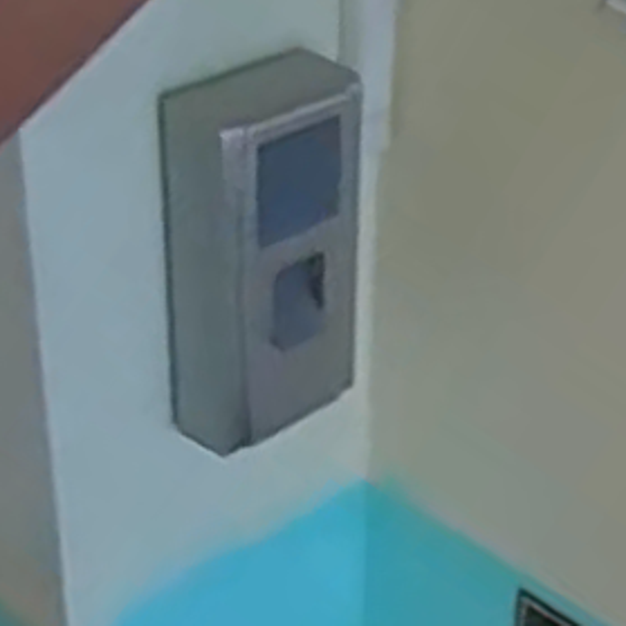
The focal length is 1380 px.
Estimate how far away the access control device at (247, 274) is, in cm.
55.2
